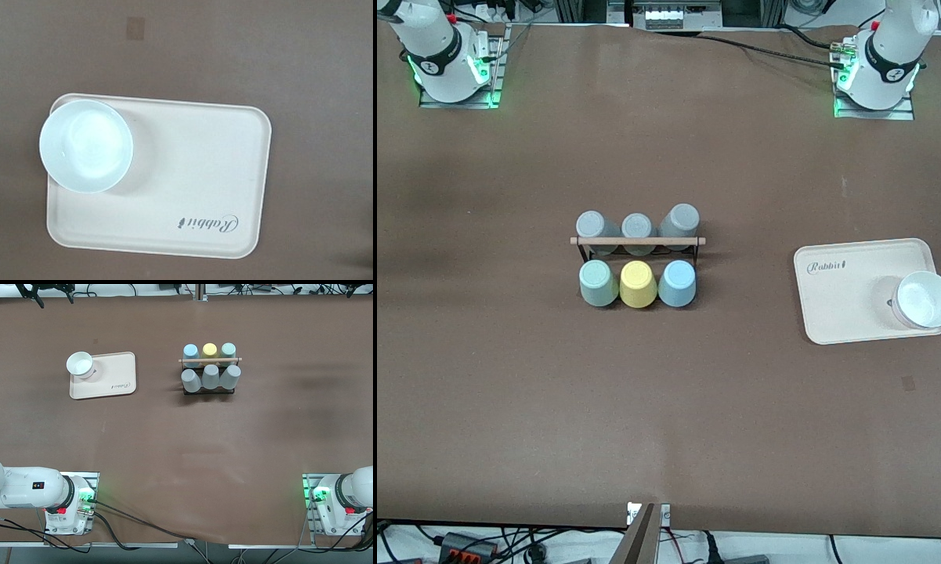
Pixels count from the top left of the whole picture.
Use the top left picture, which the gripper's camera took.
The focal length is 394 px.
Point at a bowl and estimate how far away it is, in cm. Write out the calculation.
Pixel: (86, 144)
Endpoints: (40, 146), (133, 146)
Size in the image = 133 − 40 = 93 px
Real size ≈ 11.9 cm
Depth = focal length × real size ÷ size in the image = 394 × 11.9 ÷ 93 = 50.4 cm
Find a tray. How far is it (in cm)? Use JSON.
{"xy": [187, 179], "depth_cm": 56.2}
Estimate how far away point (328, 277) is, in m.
0.590
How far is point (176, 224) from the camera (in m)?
0.574
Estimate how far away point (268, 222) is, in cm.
57.5
